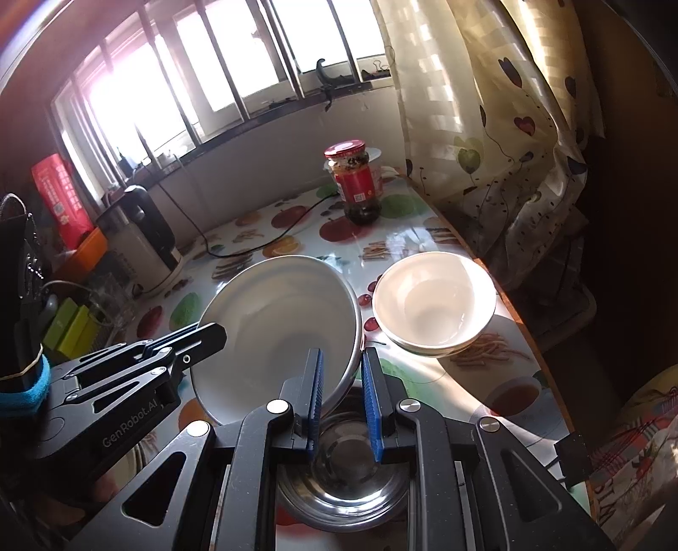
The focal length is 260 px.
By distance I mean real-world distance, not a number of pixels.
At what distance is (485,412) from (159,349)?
251mm

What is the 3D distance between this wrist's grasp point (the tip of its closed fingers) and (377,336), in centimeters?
15.3

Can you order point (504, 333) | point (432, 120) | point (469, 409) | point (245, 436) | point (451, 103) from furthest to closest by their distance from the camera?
1. point (432, 120)
2. point (451, 103)
3. point (504, 333)
4. point (469, 409)
5. point (245, 436)

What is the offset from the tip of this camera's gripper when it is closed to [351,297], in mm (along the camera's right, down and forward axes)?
(6, -31, 8)

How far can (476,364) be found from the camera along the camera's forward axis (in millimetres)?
217

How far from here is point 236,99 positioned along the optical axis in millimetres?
458

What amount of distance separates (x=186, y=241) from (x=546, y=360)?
105.6cm

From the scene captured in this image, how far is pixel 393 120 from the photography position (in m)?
0.533

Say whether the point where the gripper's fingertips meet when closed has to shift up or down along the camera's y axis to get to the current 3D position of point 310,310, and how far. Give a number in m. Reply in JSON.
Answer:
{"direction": "up", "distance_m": 0.021}

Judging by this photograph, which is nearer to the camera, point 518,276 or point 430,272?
point 430,272

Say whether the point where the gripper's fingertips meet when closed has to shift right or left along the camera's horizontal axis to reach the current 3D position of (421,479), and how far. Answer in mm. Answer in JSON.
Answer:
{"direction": "right", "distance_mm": 18}

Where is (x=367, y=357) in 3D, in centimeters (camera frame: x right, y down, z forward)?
(1.3, 3.1, 11.1)

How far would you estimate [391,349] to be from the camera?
0.259m

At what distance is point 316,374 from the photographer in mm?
100

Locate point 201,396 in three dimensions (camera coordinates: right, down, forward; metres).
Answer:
(-0.079, 0.063, 0.125)

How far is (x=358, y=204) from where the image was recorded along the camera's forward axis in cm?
41.1

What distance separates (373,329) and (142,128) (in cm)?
74.7

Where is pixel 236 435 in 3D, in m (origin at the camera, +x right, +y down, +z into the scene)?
(-0.031, 0.045, 0.065)

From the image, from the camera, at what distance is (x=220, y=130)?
0.523 meters

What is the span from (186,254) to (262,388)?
1.927ft

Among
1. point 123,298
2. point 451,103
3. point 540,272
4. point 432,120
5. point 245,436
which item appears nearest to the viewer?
point 245,436

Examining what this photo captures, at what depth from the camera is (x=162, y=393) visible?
85mm

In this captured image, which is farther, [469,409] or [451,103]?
[451,103]

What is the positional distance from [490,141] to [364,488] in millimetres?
574

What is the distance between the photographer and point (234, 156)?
0.549 m

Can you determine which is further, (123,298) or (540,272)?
(540,272)

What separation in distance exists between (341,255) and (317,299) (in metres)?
0.238
